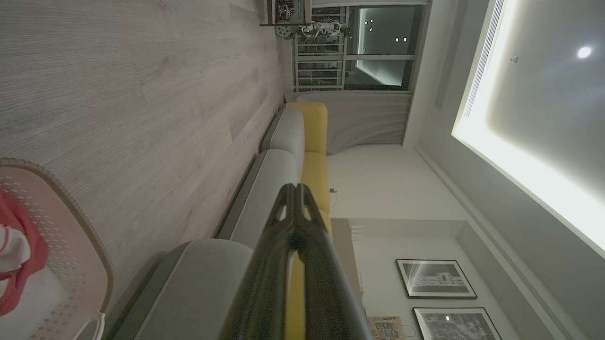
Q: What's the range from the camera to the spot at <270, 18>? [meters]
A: 2.011
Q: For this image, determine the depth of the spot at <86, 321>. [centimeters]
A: 34.3
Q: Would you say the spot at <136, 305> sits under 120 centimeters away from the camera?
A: Yes.
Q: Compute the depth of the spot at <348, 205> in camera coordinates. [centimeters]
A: 266.4
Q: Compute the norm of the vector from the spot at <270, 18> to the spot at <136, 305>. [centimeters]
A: 218.8
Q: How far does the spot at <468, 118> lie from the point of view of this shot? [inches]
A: 119.5
